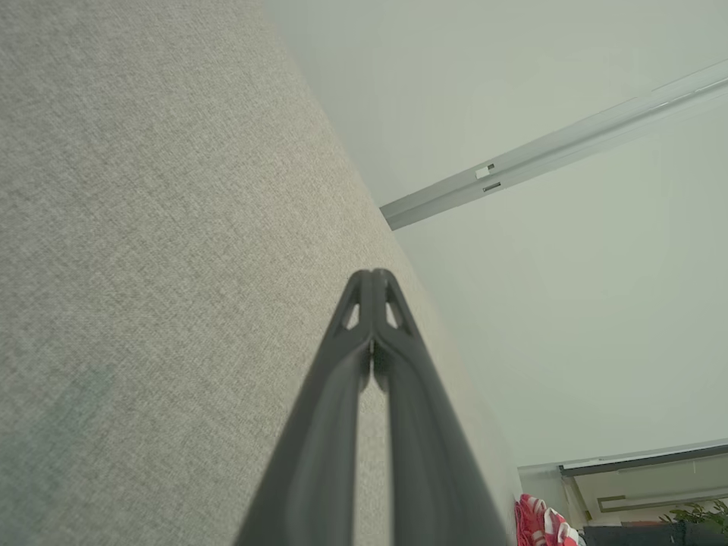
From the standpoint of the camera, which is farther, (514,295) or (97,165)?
(514,295)

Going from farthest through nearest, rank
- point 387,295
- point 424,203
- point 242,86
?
point 424,203
point 242,86
point 387,295

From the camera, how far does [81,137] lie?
146 millimetres

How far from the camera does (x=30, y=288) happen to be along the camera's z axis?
0.395ft

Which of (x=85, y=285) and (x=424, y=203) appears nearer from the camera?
(x=85, y=285)

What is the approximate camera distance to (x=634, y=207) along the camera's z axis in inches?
27.12

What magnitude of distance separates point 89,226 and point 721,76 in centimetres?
83.0

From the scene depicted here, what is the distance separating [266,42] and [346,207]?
0.520 ft

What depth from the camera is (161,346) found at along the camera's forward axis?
0.503ft

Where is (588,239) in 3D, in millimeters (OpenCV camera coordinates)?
(455, -69, 743)

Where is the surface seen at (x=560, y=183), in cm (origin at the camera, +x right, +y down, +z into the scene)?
(37.3, -17.0, 69.3)

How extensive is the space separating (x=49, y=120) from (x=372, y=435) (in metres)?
0.25

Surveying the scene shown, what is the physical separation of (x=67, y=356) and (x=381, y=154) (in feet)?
2.18

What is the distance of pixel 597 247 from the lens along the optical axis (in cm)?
74.9

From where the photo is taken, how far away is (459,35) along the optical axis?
58.3 centimetres

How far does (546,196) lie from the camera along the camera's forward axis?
2.338ft

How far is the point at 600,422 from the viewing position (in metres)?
1.02

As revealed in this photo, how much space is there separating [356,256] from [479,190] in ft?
1.60

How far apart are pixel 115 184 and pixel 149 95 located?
0.06m

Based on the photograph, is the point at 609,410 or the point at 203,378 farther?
the point at 609,410

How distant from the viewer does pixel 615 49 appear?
1.813ft

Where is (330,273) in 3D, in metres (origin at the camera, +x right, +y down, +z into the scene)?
(-0.025, 0.000, 0.278)

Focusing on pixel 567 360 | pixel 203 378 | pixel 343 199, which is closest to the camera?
pixel 203 378
